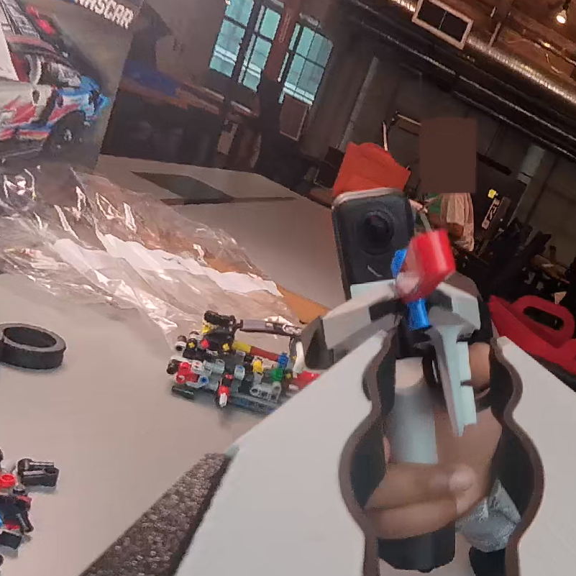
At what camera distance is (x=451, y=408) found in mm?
218

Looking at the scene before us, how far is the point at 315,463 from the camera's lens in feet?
0.303

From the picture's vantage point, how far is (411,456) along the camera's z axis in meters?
0.259

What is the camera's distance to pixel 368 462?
98mm

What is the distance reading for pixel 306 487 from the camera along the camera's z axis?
0.087 meters

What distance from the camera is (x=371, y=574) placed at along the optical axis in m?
0.070

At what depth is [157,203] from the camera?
29.93 inches
